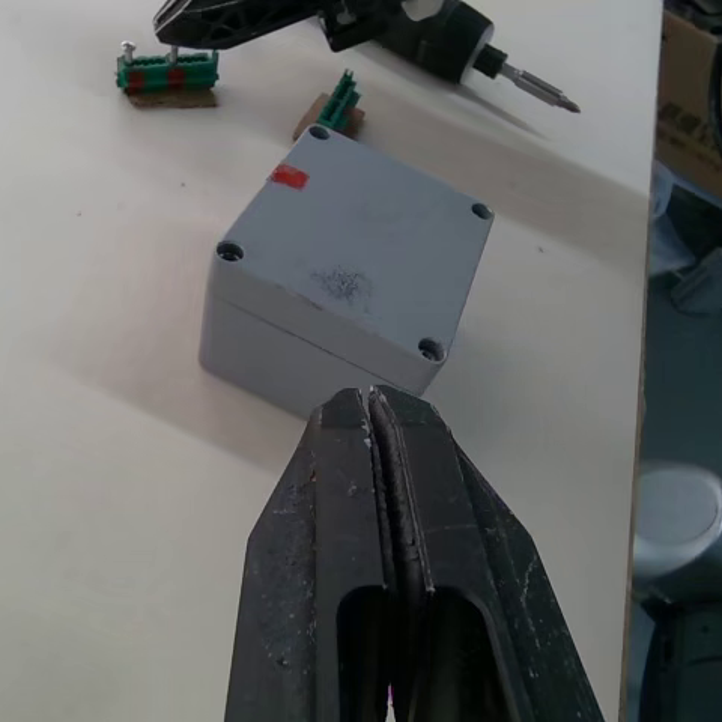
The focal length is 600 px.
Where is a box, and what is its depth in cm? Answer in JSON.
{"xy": [342, 274], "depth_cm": 17.7}
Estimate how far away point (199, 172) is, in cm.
26.6
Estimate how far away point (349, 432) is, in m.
0.076
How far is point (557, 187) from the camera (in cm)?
33.0
